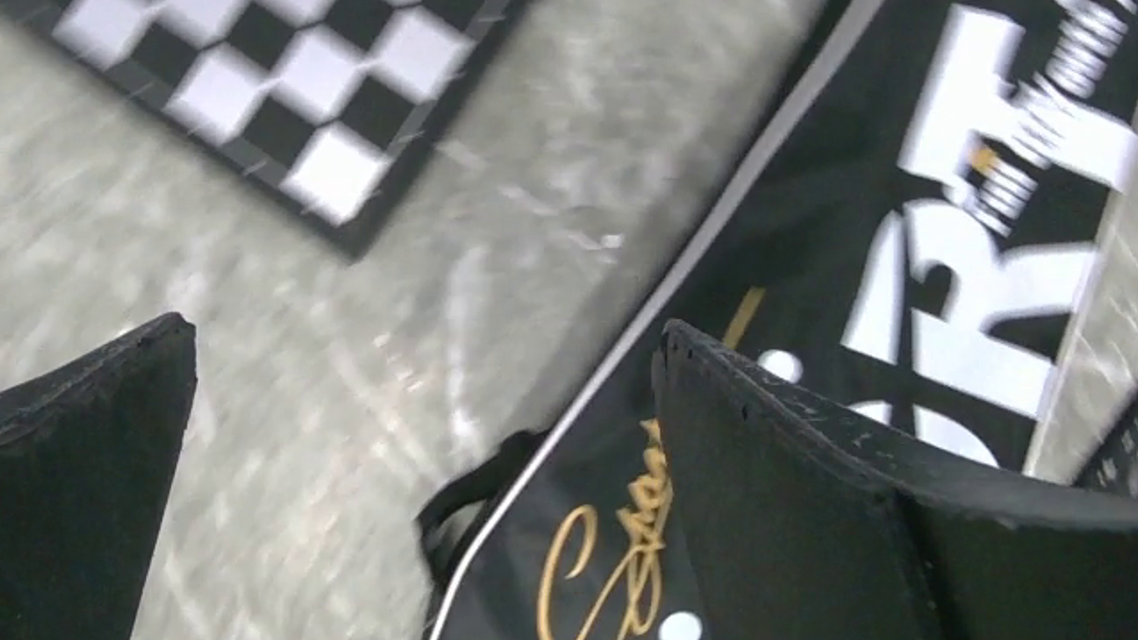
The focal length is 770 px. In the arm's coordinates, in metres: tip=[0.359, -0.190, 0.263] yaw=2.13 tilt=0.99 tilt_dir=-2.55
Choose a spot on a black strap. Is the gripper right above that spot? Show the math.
Black strap: at (482, 484)
Spot straight below the gripper: (467, 325)
Error right in the picture ≈ 0.008 m
Error up in the picture ≈ -0.079 m
Picture right, in the arm's axes = (cos(yaw), sin(yaw)) = (cos(2.13), sin(2.13)) = (-0.531, 0.848)
Picture up, in the arm's axes = (-sin(yaw), cos(yaw)) = (-0.848, -0.531)
Move = error right × picture right + error up × picture up = 0.008 × (-0.531, 0.848) + (-0.079) × (-0.848, -0.531) = (0.063, 0.049) m
New position = tip + move = (0.359, -0.190) + (0.063, 0.049) = (0.422, -0.141) m
Length of the move = √(0.063² + 0.049²) = 0.080 m
Lined up (within 0.02 m)? 0.080 ≥ 0.02, so no
